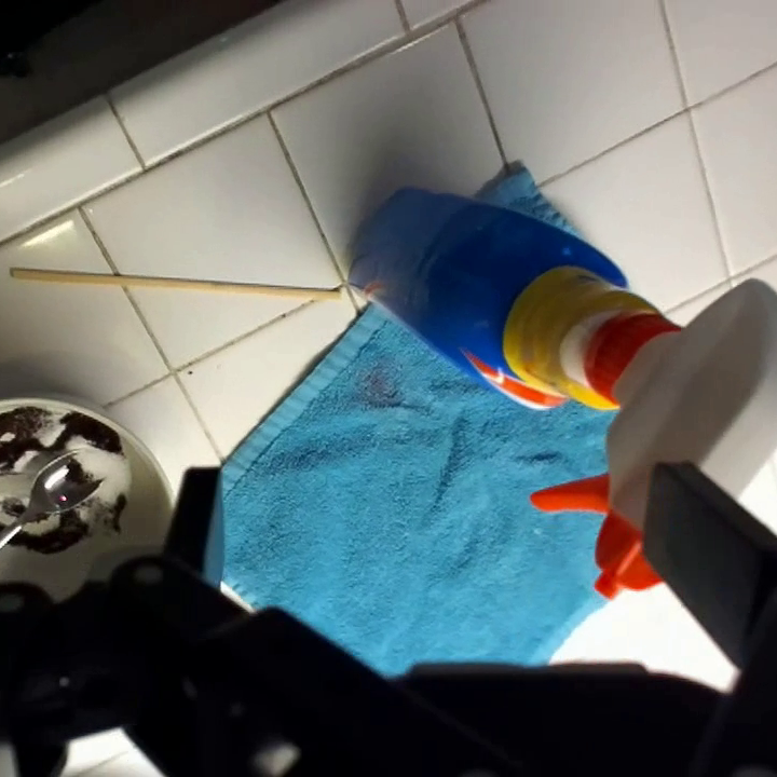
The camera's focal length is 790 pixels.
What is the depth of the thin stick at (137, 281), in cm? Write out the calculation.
Real size ≈ 18.6 cm
Edges: (10, 273), (343, 294)
Apparent size = sqrt((343 - 10)^2 + (294 - 273)^2) = 334 px
Distance from the camera = focal length * real size / apparent size = 790 * 18.6 / 334 = 44.0 cm
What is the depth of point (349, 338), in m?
0.470
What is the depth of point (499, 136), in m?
0.446
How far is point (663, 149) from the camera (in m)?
0.464
